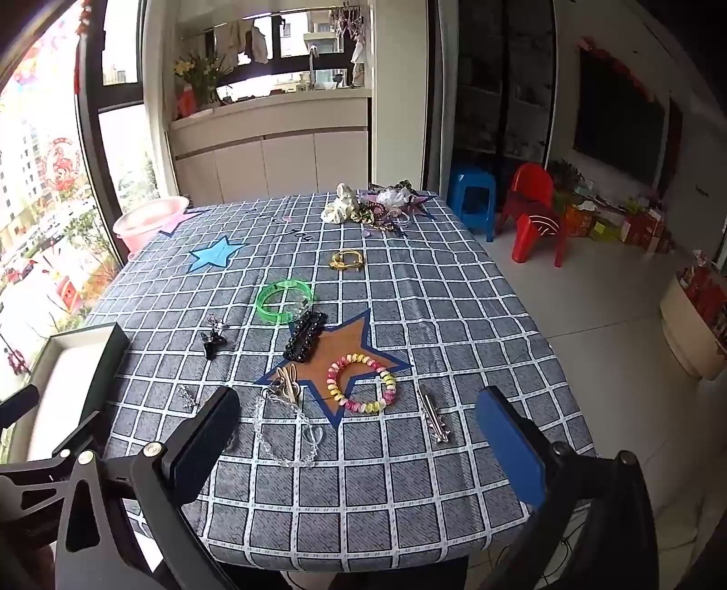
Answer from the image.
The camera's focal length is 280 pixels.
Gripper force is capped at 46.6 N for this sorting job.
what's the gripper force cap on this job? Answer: The gripper force is capped at 46.6 N.
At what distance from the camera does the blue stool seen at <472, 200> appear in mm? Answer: 1525
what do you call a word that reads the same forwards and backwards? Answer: It's called a palindrome.
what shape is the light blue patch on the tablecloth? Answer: a five-pointed star
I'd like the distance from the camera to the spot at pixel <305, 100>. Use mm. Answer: 1120
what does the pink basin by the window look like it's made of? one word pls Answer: plastic
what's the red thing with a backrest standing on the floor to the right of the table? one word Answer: chair
